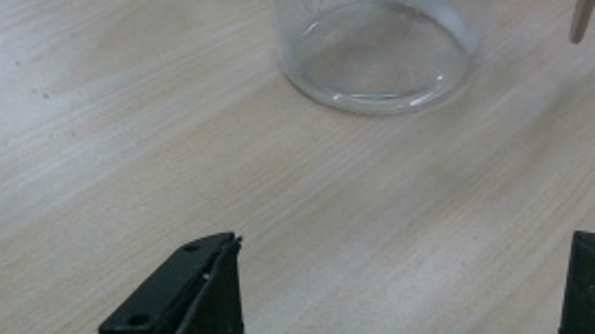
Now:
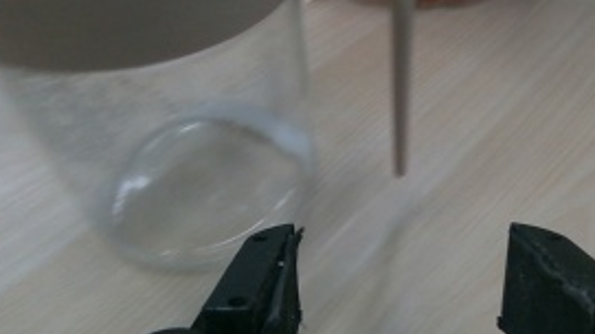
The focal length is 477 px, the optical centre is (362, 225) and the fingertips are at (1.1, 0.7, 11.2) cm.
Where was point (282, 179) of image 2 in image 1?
[446, 53]
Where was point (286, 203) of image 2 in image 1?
[446, 77]
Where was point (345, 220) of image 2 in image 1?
[507, 91]
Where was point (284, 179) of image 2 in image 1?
[448, 53]
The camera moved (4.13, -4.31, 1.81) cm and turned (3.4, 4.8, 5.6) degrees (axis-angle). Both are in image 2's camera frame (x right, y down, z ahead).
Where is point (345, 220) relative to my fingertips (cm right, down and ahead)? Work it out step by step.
Match in image 1: (507, 91)
Lens distortion: small
With the camera's turn undone = (507, 91) rotated by (-3.4, -4.8, -5.6) degrees = (451, 112)
Disparity in y = 112 - 220 = -108 px
Pixels from centre = 112 - 225 = -113 px
Depth = (focal length * move down - pixels from centre * move ahead) / disparity = (477 * (-4.31) - (-113) * 1.81) / (-108) = (-2055.87 - (-204.53)) / (-108) = -1851.34 / (-108) = 17.1 cm
Right of the camera = (x - centre x) * depth / focal length = (345 - 362) * 17.1 / 477 = -0.6 cm
Down from the camera = (y - centre y) * depth / focal length = (220 - 225) * 17.1 / 477 = -0.2 cm
Offset = (right, down, depth) - fingertips = (-0.6, -0.2, 17.1) - (1.1, 0.7, 11.2) = (-1.7, -0.9, 5.9) cm
Between the fingers? no
